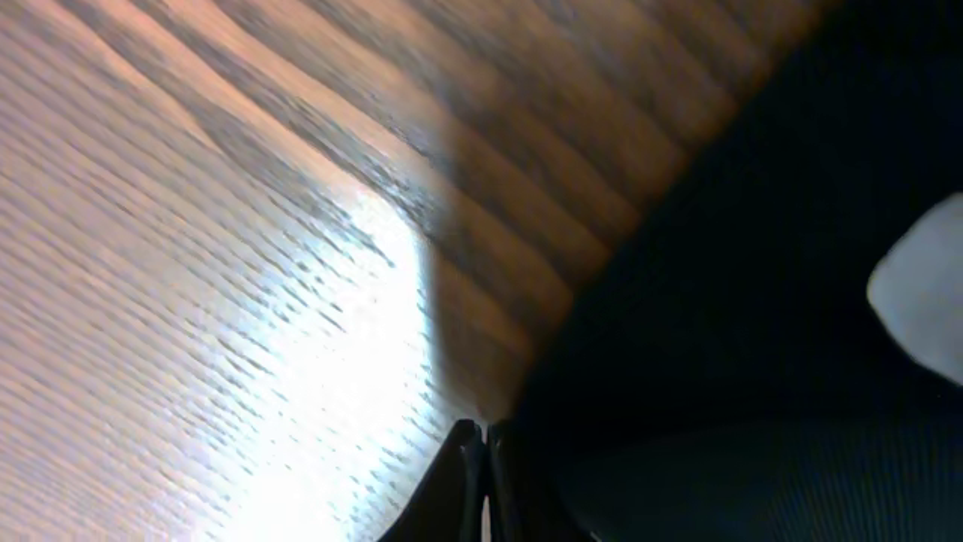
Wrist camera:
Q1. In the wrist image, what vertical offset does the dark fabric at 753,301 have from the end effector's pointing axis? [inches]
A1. Up by 1.1 in

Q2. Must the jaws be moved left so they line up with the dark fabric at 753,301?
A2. No

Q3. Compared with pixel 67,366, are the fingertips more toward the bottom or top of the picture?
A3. Bottom

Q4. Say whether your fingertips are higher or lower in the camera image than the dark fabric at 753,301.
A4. Lower

